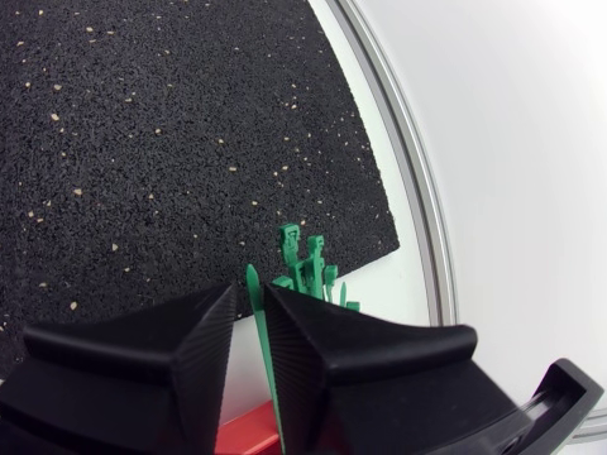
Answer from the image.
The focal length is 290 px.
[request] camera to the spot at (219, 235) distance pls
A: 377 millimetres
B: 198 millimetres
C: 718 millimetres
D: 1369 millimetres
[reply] B: 198 millimetres
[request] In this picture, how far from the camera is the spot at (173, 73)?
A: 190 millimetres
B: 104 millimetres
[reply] A: 190 millimetres
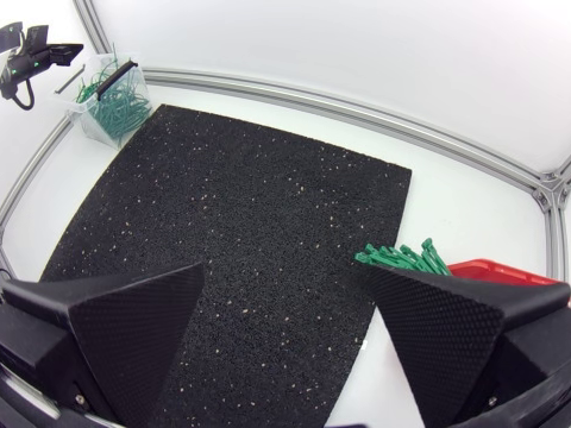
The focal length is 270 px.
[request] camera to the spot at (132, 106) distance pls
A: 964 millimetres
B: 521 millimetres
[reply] B: 521 millimetres
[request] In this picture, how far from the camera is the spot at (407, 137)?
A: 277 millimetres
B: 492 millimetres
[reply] B: 492 millimetres
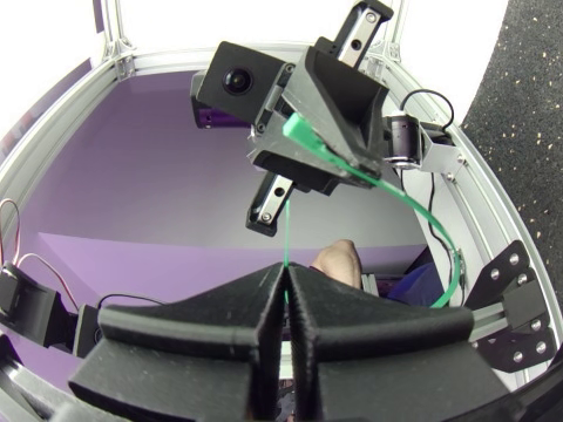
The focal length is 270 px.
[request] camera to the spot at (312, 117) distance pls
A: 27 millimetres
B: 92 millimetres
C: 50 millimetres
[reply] B: 92 millimetres
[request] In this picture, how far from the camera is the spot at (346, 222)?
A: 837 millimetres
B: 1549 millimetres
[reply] B: 1549 millimetres
